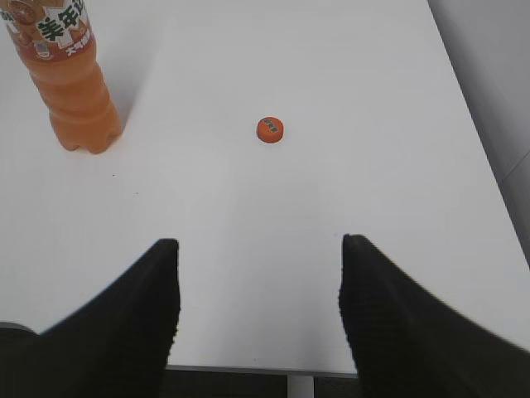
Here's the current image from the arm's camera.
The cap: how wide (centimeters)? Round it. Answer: Approximately 3 centimeters.
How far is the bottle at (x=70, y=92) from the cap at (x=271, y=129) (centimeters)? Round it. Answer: Approximately 19 centimeters.
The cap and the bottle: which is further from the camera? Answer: The cap.
